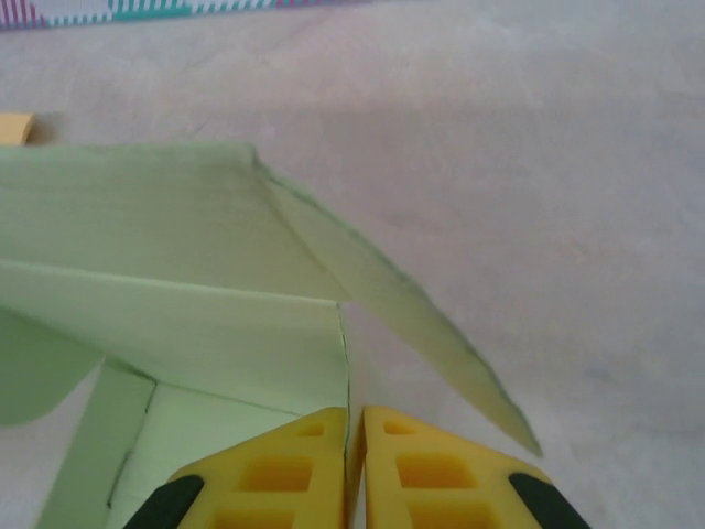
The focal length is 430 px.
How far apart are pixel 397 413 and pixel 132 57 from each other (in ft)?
1.312

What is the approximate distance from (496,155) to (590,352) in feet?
0.383

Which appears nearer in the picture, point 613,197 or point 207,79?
point 613,197

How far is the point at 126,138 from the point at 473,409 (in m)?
0.304

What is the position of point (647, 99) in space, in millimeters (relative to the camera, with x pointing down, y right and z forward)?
(-92, 167, 238)

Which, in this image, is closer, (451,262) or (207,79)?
(451,262)

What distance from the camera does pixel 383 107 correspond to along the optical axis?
0.279 meters

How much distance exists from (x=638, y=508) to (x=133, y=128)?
0.375m

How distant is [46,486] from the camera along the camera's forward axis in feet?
0.730

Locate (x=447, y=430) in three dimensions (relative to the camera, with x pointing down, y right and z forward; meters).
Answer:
(0.073, 0.045, 0.192)

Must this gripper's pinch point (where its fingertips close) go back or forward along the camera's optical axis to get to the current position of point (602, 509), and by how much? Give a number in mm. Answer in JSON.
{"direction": "forward", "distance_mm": 75}

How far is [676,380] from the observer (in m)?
0.180

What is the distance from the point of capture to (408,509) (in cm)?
5.6

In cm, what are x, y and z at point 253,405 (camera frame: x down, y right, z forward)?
(6.8, -4.6, 21.2)

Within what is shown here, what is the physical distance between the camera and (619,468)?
0.171 metres

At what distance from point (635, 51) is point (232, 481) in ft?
1.019

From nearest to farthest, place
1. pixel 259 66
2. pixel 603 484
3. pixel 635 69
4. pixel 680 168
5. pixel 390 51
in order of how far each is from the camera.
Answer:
1. pixel 603 484
2. pixel 680 168
3. pixel 635 69
4. pixel 390 51
5. pixel 259 66

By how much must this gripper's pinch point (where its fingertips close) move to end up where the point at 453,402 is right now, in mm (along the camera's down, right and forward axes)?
(27, 47, 103)

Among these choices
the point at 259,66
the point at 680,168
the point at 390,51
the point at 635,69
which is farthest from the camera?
the point at 259,66

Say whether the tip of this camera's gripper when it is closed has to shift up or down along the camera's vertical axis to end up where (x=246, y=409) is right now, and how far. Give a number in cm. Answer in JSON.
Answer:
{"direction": "down", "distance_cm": 3.6}

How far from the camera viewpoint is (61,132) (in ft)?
1.133

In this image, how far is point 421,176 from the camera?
25.0 cm

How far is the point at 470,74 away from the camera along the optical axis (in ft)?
0.900

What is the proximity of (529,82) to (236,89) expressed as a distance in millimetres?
202

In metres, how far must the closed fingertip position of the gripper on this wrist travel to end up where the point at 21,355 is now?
0.136

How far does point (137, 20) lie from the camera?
0.419 metres

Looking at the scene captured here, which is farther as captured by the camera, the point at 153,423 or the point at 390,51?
the point at 390,51
